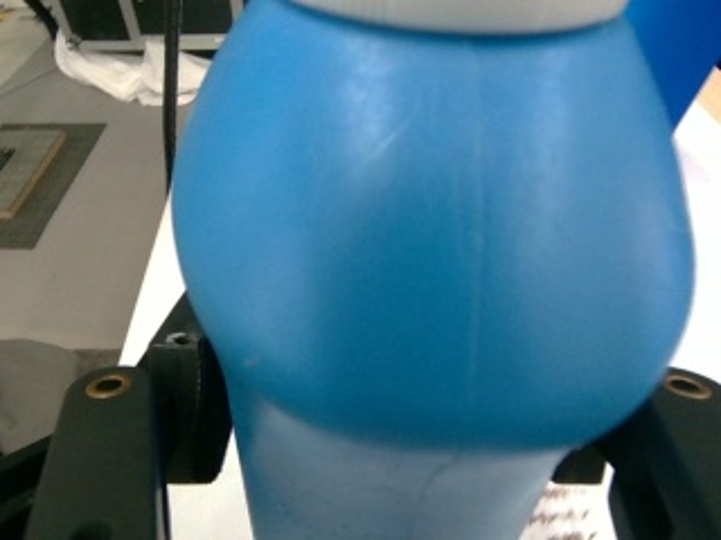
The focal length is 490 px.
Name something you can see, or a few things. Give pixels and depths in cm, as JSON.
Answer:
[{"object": "bottle", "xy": [433, 259], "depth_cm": 4.7}]

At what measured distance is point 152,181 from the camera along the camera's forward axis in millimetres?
1418

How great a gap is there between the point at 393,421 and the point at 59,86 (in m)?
2.19

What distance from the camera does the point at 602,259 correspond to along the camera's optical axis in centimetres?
4.9

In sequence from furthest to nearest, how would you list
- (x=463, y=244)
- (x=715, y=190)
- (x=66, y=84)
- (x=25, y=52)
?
(x=25, y=52), (x=66, y=84), (x=715, y=190), (x=463, y=244)

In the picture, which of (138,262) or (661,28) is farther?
(138,262)

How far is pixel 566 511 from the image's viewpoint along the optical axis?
9.67 inches

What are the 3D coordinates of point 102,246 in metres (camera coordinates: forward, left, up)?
(1.240, 0.682, 0.063)

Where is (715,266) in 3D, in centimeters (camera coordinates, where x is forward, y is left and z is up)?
(36.1, -24.6, 0.2)

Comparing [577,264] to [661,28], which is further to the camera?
[661,28]

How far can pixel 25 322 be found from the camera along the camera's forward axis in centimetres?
107.9

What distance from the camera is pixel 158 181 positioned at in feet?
4.65

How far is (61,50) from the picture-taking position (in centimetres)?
179.0

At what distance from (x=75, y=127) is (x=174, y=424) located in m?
1.87

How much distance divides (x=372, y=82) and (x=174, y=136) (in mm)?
385

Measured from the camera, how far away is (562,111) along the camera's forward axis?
0.153ft

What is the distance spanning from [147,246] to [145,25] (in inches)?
39.00

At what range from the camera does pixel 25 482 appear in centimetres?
6.4
